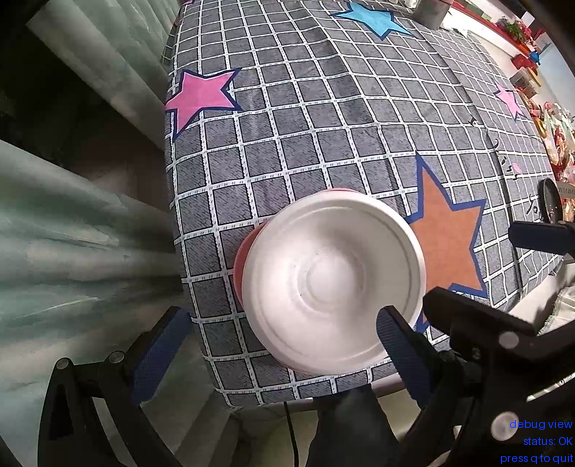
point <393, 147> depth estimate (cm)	21.0
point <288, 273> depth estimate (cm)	17.7
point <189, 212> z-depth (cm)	20.1
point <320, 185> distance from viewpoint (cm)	20.5
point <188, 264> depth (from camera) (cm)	19.4
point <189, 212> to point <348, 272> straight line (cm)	15.5
